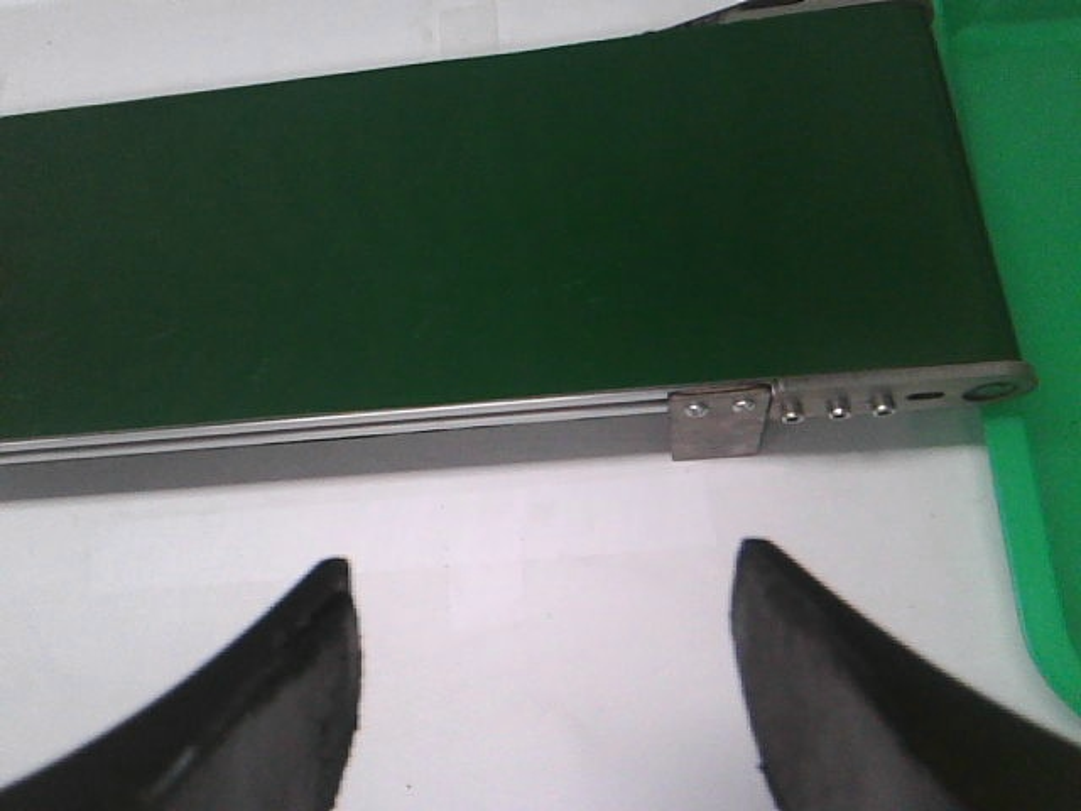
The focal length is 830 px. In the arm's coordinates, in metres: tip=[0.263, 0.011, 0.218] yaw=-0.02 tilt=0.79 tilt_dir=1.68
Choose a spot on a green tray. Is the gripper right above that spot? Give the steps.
Green tray: pixel (1010, 51)
Where the gripper would land: (633, 706)
Gap right in the picture ≈ 0.192 m
Gap up in the picture ≈ 0.279 m
Picture right, in the arm's axes = (cos(yaw), sin(yaw)) = (cos(-0.02), sin(-0.02)) = (1.000, -0.020)
Picture up, in the arm's axes = (-sin(yaw), cos(yaw)) = (0.020, 1.000)
Move = gap right × picture right + gap up × picture up = 0.192 × (1.000, -0.020) + 0.279 × (0.020, 1.000) = (0.198, 0.275) m
Target = tip + move = (0.263, 0.011) + (0.198, 0.275) = (0.461, 0.286) m
Distance to move = √(0.198² + 0.275²) = 0.339 m
Lined up (within 0.02 m)? 0.339 ≥ 0.02, so no
